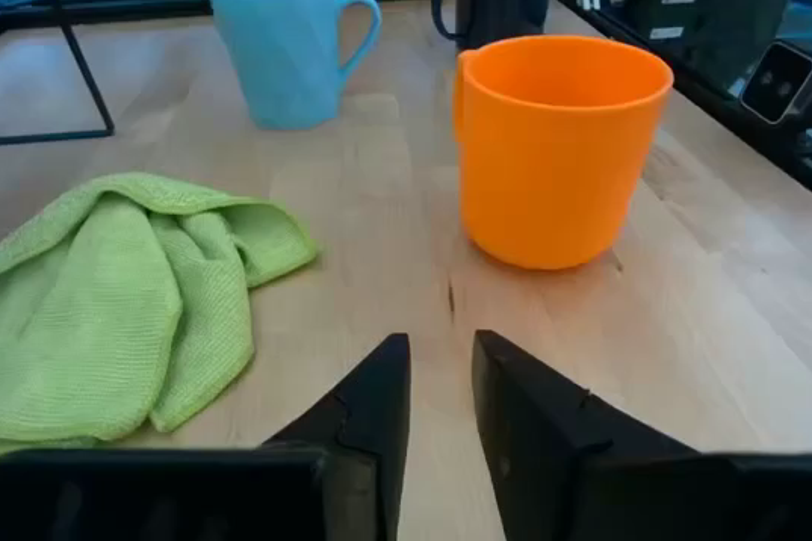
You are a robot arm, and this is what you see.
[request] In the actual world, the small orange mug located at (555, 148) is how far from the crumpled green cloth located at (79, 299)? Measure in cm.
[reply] About 21.2 cm, straight-line.
